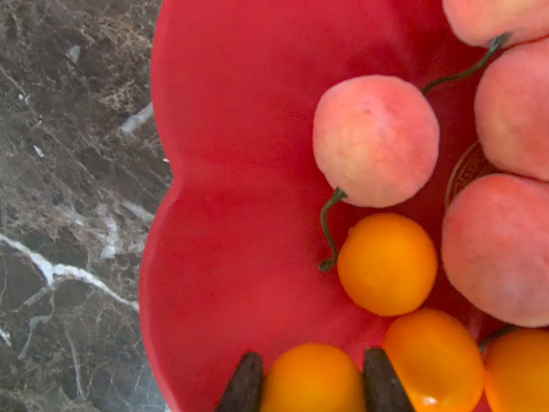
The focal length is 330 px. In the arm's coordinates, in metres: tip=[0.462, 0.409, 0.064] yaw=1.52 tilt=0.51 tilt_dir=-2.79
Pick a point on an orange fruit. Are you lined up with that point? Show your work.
Orange fruit: at (313, 409)
Where the gripper would land: (315, 370)
Offset right in the image ≈ 0.003 m
Offset up in the image ≈ 0.000 m
Image right, in the arm's axes = (cos(yaw), sin(yaw)) = (cos(1.52), sin(1.52)) = (0.051, 0.999)
Image up, in the arm's axes = (-sin(yaw), cos(yaw)) = (-0.999, 0.051)
Move = offset right × image right + offset up × image up = 0.003 × (0.051, 0.999) + 0.000 × (-0.999, 0.051) = (0.000, 0.003) m
New position = tip + move = (0.462, 0.409) + (0.000, 0.003) = (0.462, 0.412) m
Distance to move = √(0.000² + 0.003²) = 0.003 m
Lined up (within 0.02 m)? 0.003 < 0.02, so yes
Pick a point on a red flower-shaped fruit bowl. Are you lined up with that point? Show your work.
Red flower-shaped fruit bowl: at (251, 44)
Where the gripper would land: (315, 370)
Offset right in the image ≈ -0.022 m
Offset up in the image ≈ 0.092 m
Image right, in the arm's axes = (cos(yaw), sin(yaw)) = (cos(1.52), sin(1.52)) = (0.051, 0.999)
Image up, in the arm's axes = (-sin(yaw), cos(yaw)) = (-0.999, 0.051)
Move = offset right × image right + offset up × image up = -0.022 × (0.051, 0.999) + 0.092 × (-0.999, 0.051) = (-0.093, -0.017) m
New position = tip + move = (0.462, 0.409) + (-0.093, -0.017) = (0.369, 0.392) m
Distance to move = √((-0.093)² + (-0.017)²) = 0.095 m
Lined up (within 0.02 m)? 0.095 ≥ 0.02, so no
